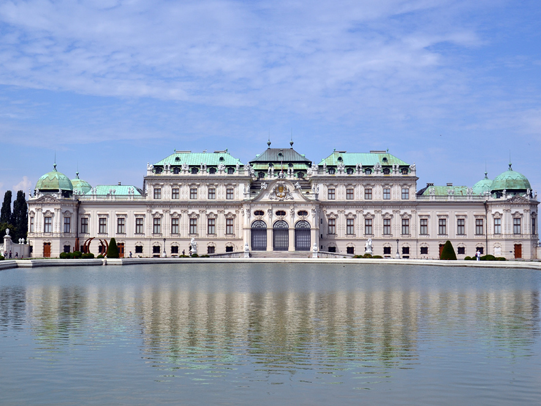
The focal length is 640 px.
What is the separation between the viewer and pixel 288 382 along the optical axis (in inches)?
592

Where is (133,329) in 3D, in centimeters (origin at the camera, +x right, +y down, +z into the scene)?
(-479, 441, 2252)

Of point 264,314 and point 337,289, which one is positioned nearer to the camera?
point 264,314

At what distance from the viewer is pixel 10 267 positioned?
67.8 m

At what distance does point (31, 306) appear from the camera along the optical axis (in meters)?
29.3

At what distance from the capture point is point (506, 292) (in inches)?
1481

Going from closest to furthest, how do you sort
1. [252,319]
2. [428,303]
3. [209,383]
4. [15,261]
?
[209,383], [252,319], [428,303], [15,261]

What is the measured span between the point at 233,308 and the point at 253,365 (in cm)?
1191

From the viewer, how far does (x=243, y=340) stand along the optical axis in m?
20.4

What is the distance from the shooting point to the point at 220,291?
37.3 m

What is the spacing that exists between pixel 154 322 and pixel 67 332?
129 inches

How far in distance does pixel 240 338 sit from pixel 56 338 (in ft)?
19.3

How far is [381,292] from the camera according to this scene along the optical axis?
37.1m

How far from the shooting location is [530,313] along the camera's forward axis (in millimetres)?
27254

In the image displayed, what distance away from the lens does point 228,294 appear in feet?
117

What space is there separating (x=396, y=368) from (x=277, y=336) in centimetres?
553

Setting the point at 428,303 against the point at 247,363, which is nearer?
the point at 247,363

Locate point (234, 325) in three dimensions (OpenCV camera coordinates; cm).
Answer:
(-131, 445, 2324)

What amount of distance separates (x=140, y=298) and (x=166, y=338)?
41.3 ft

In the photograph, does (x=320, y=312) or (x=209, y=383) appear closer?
(x=209, y=383)

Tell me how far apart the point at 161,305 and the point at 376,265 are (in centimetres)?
4904

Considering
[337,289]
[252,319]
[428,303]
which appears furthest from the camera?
[337,289]

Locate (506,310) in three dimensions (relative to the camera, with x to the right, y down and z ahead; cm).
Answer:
(1047, 474, 2828)
